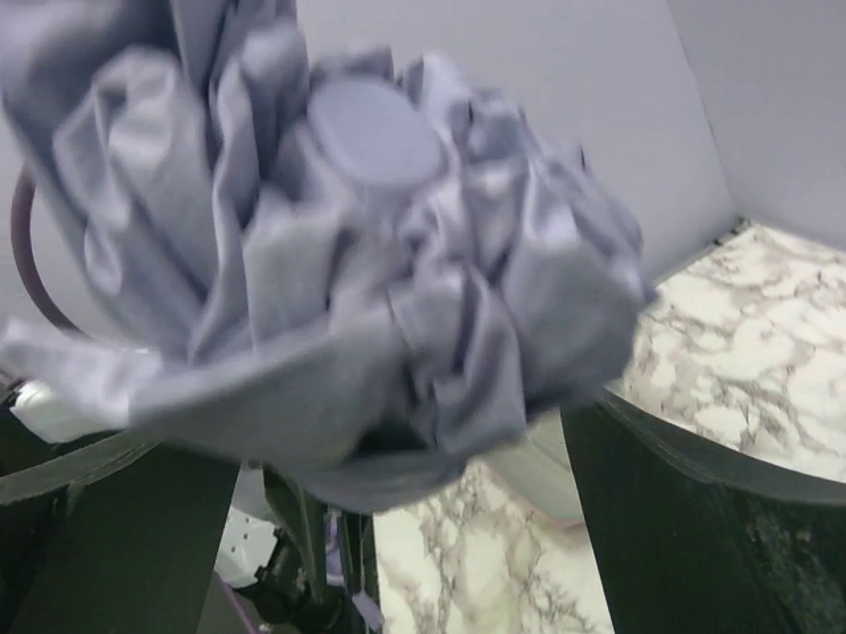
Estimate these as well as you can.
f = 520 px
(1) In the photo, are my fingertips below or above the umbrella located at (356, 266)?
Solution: below
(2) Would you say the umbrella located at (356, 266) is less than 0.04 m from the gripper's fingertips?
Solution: no
